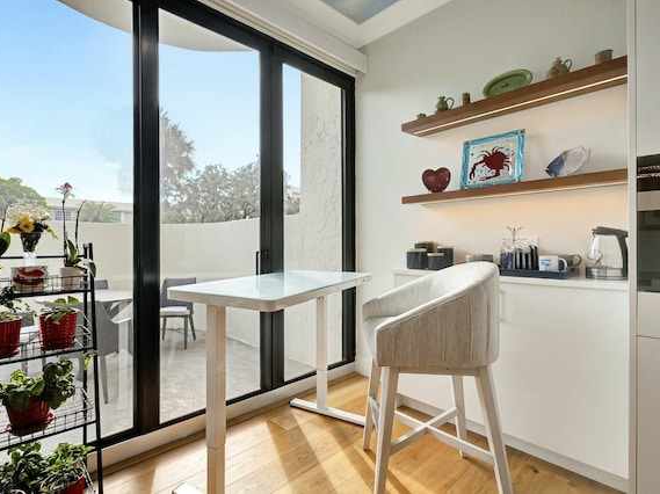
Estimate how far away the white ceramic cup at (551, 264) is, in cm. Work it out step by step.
Edge pixels: (538, 264), (567, 264)
Physical size ~ 14.3 cm
Size in pixels = 567 - 538 = 29 px
Focal length ~ 360 px
Depth = focal length * physical size / size in pixels = 360 * 14.3 / 29 = 177.5 cm
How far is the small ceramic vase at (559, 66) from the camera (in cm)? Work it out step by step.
Edge pixels: (546, 73), (571, 66)
Physical size ~ 12.9 cm
Size in pixels = sqrt((571 - 546)**2 + (73 - 66)**2) = 26 px
Depth = focal length * physical size / size in pixels = 360 * 12.9 / 26 = 178.6 cm
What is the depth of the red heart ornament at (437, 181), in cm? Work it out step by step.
Edge pixels: (421, 178), (450, 178)
Physical size ~ 18.8 cm
Size in pixels = 450 - 421 = 29 px
Depth = focal length * physical size / size in pixels = 360 * 18.8 / 29 = 233.4 cm
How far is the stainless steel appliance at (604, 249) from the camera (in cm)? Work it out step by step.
Edge pixels: (606, 226), (606, 279)
Physical size ~ 24.3 cm
Size in pixels = 279 - 226 = 53 px
Depth = focal length * physical size / size in pixels = 360 * 24.3 / 53 = 165.1 cm
